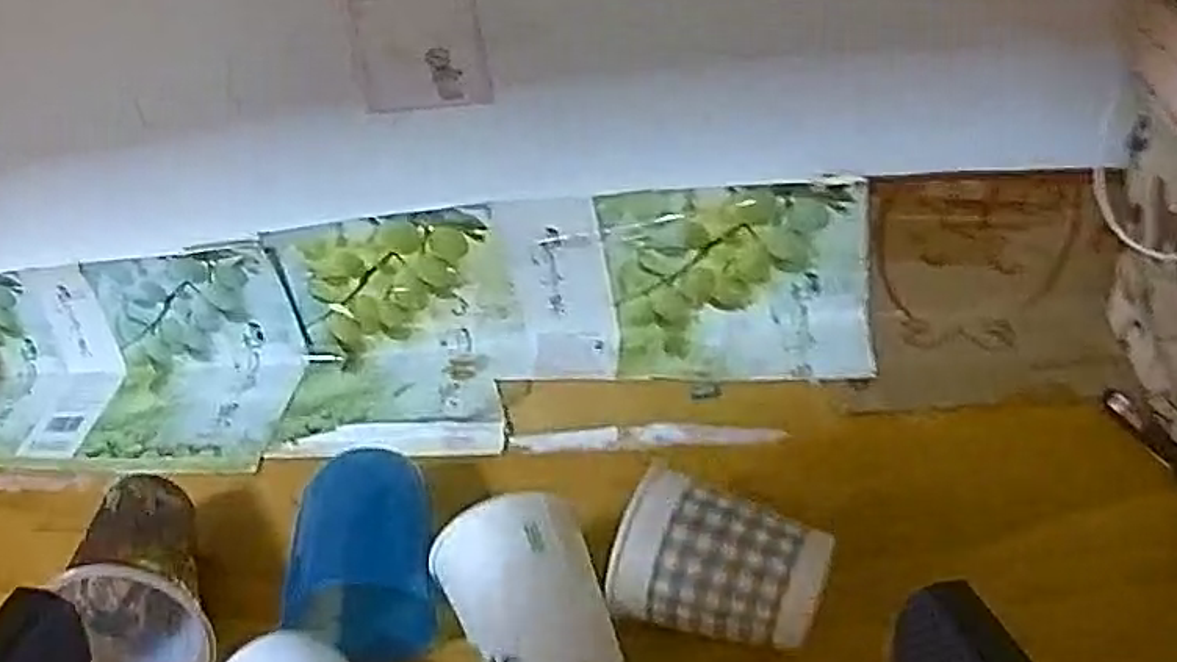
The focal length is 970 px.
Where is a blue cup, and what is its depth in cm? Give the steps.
Location: (363, 564)
Opposite edges: (287, 561), (429, 561)
Apparent size = 429 - 287 = 142 px
Physical size: about 6.7 cm
Distance from the camera = focal length * physical size / apparent size = 970 * 6.7 / 142 = 45.8 cm
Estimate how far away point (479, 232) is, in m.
0.583
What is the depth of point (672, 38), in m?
0.493
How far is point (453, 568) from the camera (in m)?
0.412
